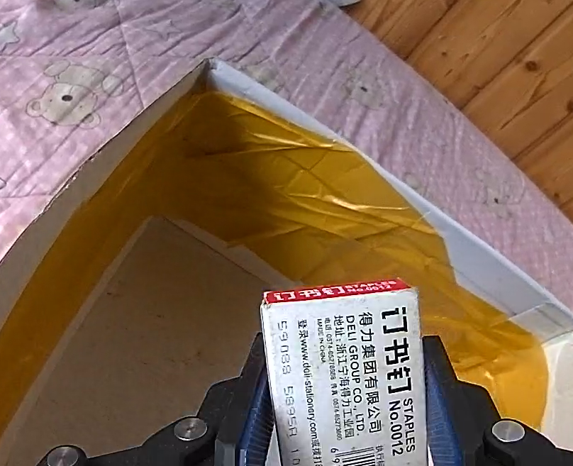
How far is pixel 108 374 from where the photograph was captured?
0.196 metres

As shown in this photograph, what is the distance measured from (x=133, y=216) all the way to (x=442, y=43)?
0.399 m

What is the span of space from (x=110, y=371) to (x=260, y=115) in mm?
141

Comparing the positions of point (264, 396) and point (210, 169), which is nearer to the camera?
point (264, 396)

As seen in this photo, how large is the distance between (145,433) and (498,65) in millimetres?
473

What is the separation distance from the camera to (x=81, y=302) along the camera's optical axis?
188mm

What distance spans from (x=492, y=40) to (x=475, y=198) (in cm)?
18.2

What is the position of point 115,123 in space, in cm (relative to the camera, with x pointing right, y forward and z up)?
(-11.3, 26.5, 7.0)

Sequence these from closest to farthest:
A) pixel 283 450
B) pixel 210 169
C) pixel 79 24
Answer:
pixel 283 450, pixel 210 169, pixel 79 24

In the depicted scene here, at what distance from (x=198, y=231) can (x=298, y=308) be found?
161 mm

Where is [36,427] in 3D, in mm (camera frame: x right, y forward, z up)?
(-122, 169, -90)

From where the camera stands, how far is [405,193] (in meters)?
0.170

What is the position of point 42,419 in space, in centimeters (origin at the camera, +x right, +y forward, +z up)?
(-11.9, 17.2, -8.7)

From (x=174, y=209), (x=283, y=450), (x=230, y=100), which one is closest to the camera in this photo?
(x=283, y=450)

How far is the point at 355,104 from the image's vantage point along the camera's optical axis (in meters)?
0.377

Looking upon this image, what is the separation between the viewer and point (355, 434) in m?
0.092

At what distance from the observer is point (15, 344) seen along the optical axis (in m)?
0.126

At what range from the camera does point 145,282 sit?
0.227 metres

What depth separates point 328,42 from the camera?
40.6 centimetres

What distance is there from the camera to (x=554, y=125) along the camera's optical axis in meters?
0.423

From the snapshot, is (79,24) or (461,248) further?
(79,24)

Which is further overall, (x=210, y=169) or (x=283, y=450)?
(x=210, y=169)

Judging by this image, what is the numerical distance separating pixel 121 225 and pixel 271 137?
7.9cm
